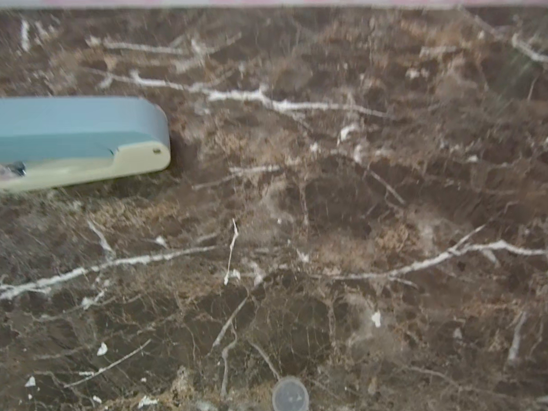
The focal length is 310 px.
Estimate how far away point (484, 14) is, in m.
0.371
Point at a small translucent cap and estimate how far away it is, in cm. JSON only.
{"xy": [290, 398], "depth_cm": 23.0}
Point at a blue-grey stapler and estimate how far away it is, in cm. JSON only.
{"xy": [51, 141], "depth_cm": 23.0}
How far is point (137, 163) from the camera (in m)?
0.265
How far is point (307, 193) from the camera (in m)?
0.283
